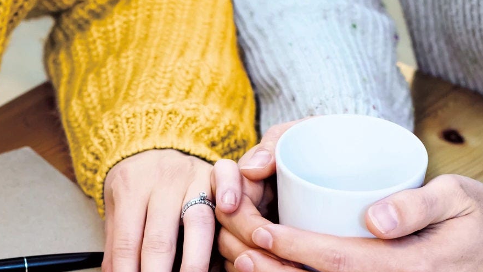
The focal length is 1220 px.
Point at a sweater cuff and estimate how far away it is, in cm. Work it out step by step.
Pixel: (157, 136)
Opposite edges: (71, 153), (250, 127)
Apparent size = sqrt((250 - 71)**2 + (153 - 127)**2) = 181 px
True size ~ 11.1 cm
Distance from the camera = focal length * true size / apparent size = 1220 * 11.1 / 181 = 74.8 cm
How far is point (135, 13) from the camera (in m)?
0.837
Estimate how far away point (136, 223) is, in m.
0.694
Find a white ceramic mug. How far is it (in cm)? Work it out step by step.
Pixel: (343, 171)
Opposite edges: (278, 195), (422, 144)
Apparent size = sqrt((422 - 278)**2 + (195 - 144)**2) = 153 px
True size ~ 8.1 cm
Distance from the camera = focal length * true size / apparent size = 1220 * 8.1 / 153 = 64.6 cm
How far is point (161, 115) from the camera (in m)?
0.748
